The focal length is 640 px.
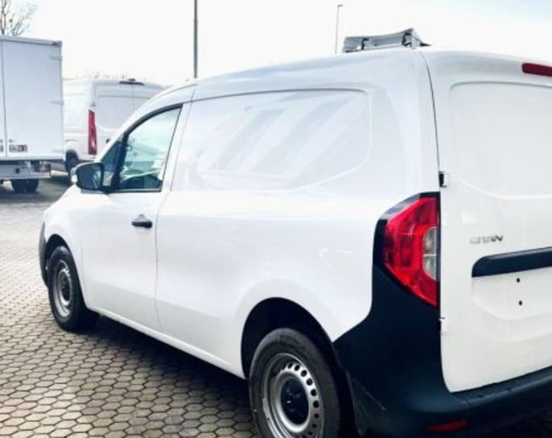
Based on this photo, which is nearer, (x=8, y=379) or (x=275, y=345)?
(x=275, y=345)

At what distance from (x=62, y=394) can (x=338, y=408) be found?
2.04 meters

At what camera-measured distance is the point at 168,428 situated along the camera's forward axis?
3.58m

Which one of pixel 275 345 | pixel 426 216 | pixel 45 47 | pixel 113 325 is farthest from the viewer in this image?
pixel 45 47

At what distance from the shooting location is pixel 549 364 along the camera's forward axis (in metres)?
2.85

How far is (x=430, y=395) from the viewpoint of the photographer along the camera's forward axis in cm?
251

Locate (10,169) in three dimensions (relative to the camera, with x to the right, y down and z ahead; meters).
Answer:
(-5.75, -1.08, 13.91)

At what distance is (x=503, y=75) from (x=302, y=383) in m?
1.67

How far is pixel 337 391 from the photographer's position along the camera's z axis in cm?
279

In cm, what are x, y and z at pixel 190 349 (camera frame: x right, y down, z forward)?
(-50, 77, 378)

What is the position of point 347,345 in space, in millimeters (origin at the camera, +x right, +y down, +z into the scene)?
(295, 521, 2657)

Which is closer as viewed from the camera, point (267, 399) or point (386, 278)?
point (386, 278)

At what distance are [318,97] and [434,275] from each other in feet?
3.38

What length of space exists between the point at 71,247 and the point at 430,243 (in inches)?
131

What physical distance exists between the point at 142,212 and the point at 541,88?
2.42 meters

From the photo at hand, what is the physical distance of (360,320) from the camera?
2.60 meters

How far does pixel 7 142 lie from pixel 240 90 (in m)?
11.6

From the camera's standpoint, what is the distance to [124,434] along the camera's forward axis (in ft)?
11.5

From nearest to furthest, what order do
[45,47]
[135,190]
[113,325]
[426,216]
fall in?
[426,216] < [135,190] < [113,325] < [45,47]

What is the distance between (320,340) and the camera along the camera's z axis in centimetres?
287

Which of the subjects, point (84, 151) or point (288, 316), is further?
point (84, 151)

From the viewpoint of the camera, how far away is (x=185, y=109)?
12.7 ft

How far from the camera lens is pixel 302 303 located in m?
2.85
